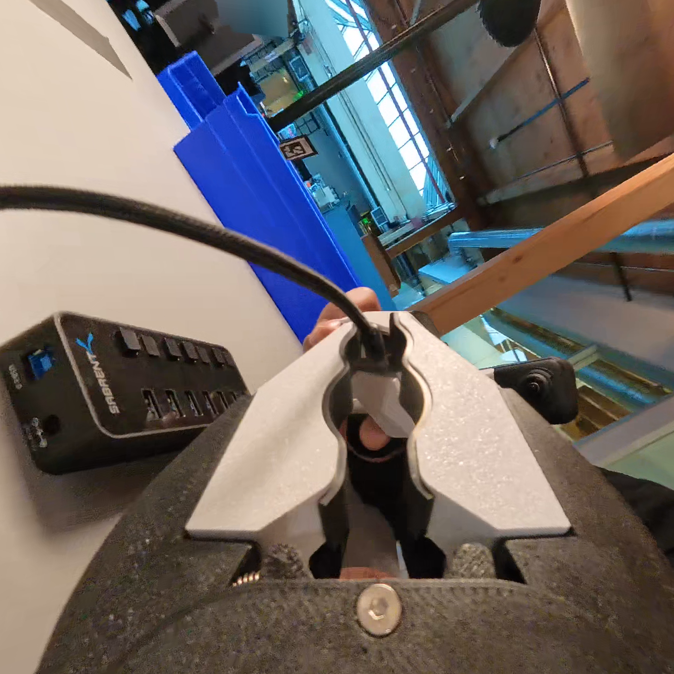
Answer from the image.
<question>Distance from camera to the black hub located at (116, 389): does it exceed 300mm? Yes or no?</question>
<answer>no</answer>
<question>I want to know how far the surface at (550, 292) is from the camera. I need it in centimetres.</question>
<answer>Somewhere near 419.7cm.</answer>
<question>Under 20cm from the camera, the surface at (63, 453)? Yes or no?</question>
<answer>yes</answer>
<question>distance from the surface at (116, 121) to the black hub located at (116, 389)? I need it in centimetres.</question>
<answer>Approximately 31.1cm.</answer>
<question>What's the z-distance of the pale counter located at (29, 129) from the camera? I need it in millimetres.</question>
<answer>Depth: 230mm.</answer>
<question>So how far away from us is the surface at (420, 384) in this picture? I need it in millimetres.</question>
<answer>97mm or so.</answer>
